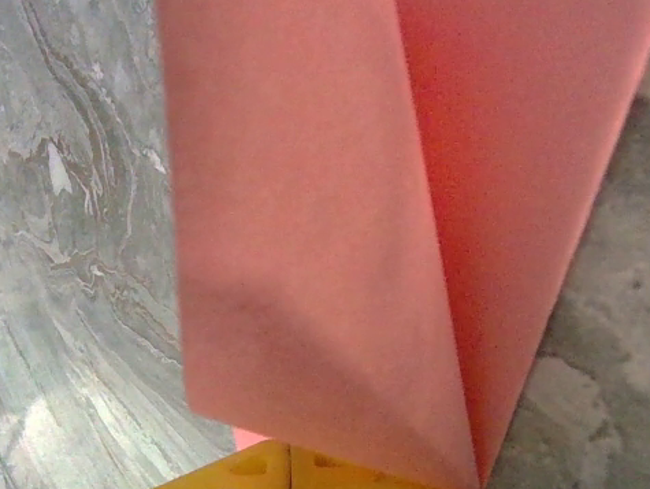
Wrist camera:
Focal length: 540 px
is the spot at pixel [111, 456] nearer to camera compared to the spot at pixel [118, 367]
a: Yes
b: No
b
From the camera, how far is the spot at pixel [318, 369]?
a: 14 centimetres
b: 4 centimetres
c: 7 centimetres
d: 2 centimetres
c
Which has the lower depth value, the spot at pixel [15, 118] or the spot at pixel [337, 447]?
a: the spot at pixel [337, 447]
b: the spot at pixel [15, 118]
a
